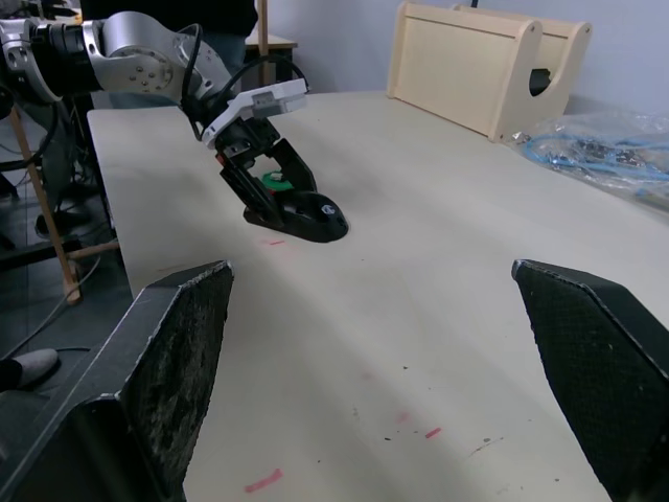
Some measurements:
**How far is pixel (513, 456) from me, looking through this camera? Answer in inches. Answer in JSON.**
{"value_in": 8.7}

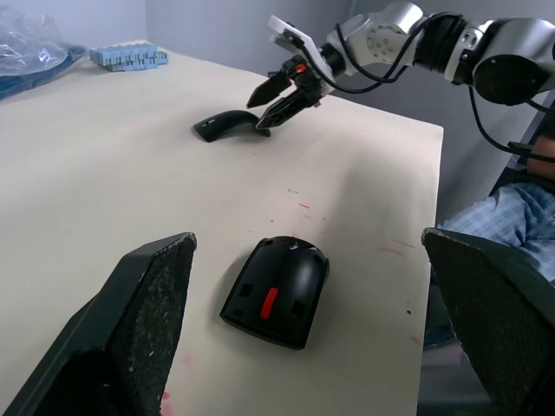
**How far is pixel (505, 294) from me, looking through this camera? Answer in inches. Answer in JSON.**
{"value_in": 2.7}

